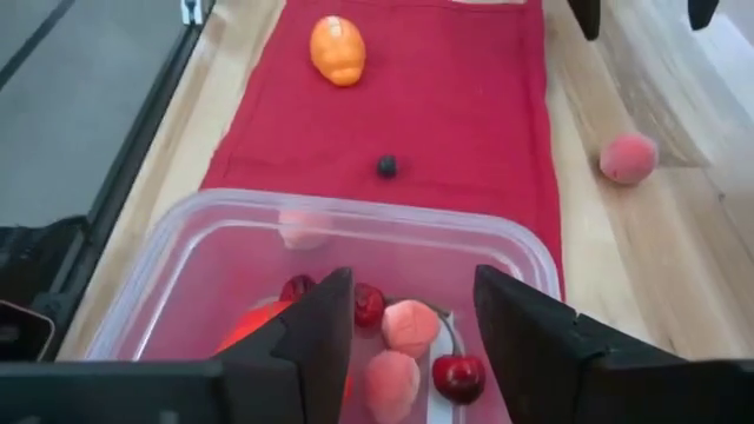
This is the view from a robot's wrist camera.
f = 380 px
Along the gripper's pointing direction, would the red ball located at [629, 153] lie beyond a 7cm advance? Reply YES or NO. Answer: YES
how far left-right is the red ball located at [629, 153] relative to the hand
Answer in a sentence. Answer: I need to move sideways to line up with the red ball located at [629, 153], and the move is 15.1cm to the right.
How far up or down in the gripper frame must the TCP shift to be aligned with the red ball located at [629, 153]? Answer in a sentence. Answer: The gripper's vertical error to the red ball located at [629, 153], expressed in its own frame, is 0.6cm up.
